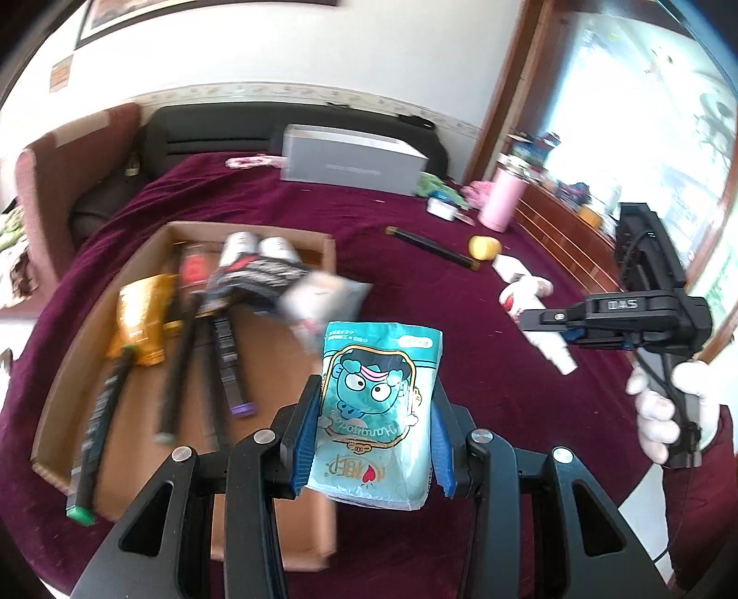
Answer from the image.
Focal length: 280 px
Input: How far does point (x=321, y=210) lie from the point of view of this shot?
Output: 16.7in
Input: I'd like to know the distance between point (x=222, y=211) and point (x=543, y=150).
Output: 56.1in
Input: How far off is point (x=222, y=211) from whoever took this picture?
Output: 14.1in
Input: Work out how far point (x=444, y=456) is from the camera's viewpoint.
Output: 2.8in
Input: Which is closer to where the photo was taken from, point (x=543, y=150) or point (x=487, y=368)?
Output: point (x=487, y=368)
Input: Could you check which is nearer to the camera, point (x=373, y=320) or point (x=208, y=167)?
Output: point (x=373, y=320)
